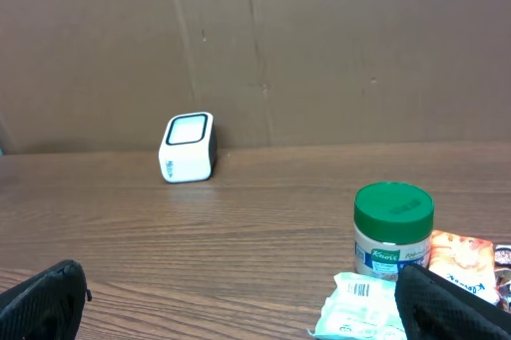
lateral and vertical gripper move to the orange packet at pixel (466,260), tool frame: 19.6 cm to the right, then 12.8 cm down.
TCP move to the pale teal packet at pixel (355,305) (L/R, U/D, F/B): 9.5 cm to the right, then 15.4 cm down, then 12.4 cm forward.
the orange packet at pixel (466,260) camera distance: 28.3 cm.
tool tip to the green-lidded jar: 21.2 cm.
